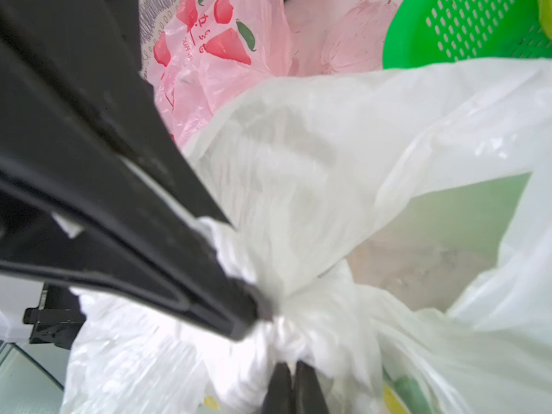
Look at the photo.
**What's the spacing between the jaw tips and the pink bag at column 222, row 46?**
321 mm

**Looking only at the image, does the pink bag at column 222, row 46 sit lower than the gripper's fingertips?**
no

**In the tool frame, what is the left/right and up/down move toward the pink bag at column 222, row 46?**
73 mm to the left, 72 mm up

